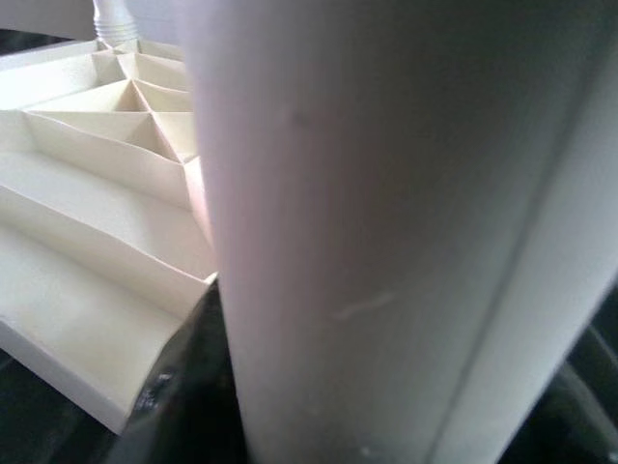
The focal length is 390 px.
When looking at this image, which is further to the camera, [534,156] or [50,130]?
[50,130]

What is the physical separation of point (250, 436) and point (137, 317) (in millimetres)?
119

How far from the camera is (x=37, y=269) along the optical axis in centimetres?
18.3

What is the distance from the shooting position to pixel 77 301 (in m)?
0.168

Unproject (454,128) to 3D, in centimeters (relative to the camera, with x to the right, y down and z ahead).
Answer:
(1.5, -1.0, 3.9)

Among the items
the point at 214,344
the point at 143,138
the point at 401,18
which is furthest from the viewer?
the point at 143,138

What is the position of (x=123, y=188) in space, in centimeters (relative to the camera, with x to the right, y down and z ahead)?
(-11.8, -2.5, 24.8)

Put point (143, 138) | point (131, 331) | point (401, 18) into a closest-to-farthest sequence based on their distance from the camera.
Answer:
point (401, 18) < point (131, 331) < point (143, 138)

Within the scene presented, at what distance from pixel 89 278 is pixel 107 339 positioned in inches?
1.65

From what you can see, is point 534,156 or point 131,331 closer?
point 534,156

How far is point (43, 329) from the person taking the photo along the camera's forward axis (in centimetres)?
15.3

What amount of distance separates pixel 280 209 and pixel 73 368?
13.2 centimetres

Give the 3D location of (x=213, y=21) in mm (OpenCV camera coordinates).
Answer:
(-11, -24, 46)

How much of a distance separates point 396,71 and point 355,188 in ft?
0.042

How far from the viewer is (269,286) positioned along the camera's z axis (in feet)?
0.181

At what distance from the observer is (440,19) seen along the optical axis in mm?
36

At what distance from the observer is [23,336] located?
151 millimetres

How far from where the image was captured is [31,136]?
10.95 inches

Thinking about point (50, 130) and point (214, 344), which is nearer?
point (214, 344)

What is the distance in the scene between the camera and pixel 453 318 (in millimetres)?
50

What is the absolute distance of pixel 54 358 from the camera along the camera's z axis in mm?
143

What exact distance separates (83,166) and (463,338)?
0.279m

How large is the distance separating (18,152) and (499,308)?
0.324 m
